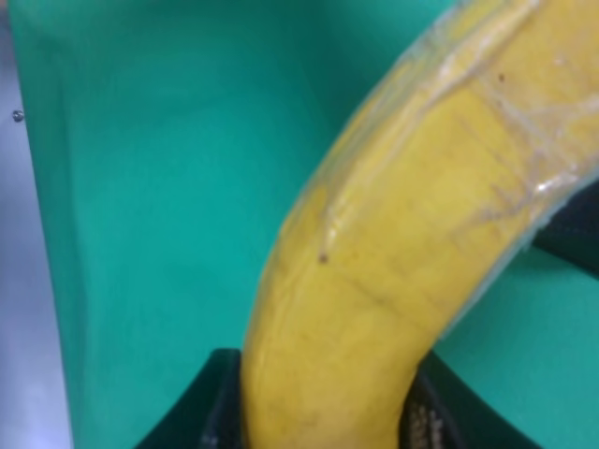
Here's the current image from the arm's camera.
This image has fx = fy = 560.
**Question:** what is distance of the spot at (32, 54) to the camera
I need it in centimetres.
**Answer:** 26.4 centimetres

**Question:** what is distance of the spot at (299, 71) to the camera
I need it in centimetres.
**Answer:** 26.3 centimetres

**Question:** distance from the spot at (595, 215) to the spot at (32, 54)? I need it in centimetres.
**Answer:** 25.6 centimetres

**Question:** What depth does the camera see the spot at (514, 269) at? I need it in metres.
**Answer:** 0.259 metres

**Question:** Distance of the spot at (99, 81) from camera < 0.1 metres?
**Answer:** no

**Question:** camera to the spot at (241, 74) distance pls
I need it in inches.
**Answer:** 10.4 inches

